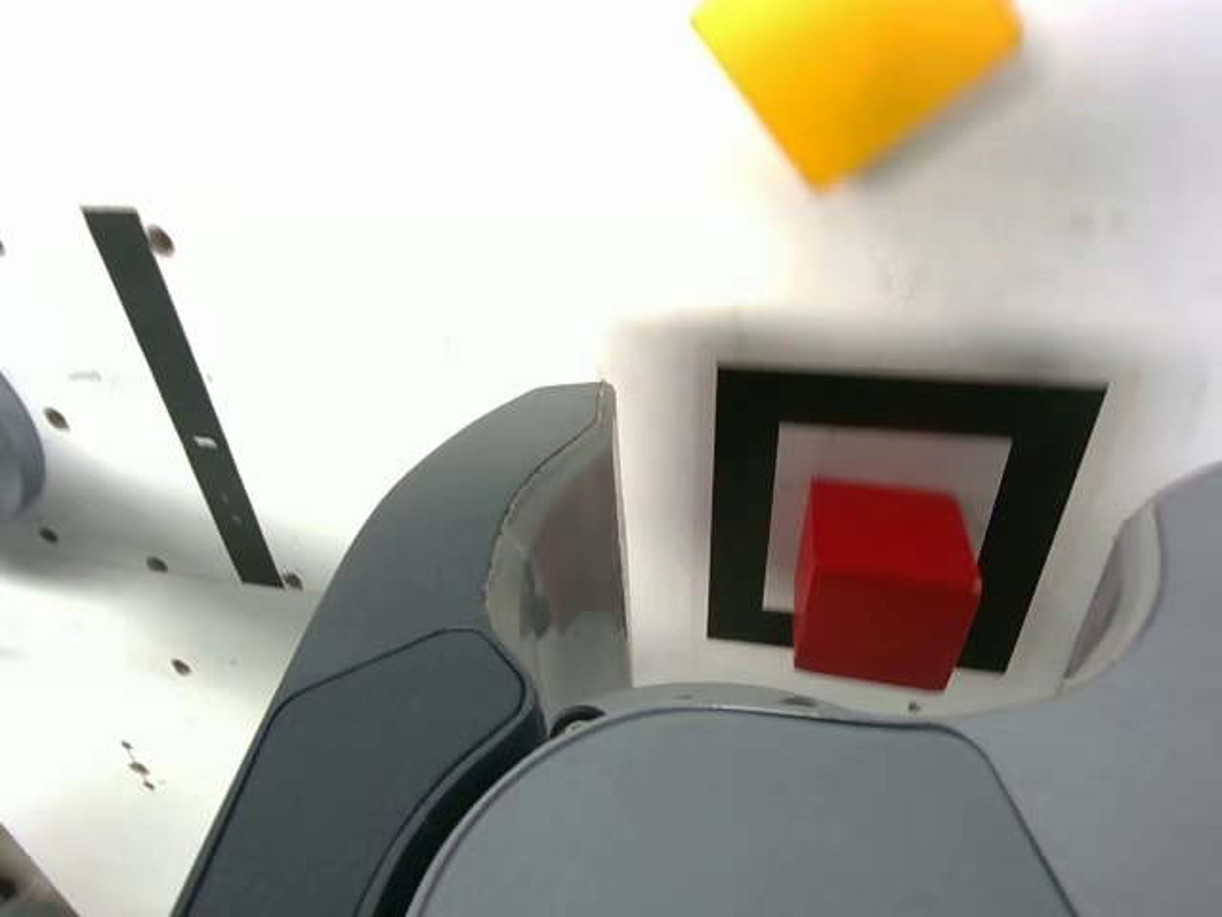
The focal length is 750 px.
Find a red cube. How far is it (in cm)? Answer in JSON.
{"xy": [883, 585], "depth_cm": 18.2}
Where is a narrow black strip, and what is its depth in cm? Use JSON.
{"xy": [182, 392], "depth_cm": 25.3}
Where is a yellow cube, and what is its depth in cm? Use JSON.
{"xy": [856, 67], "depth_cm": 12.5}
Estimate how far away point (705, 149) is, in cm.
17.6
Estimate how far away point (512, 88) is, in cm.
17.8
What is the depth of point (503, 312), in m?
0.210
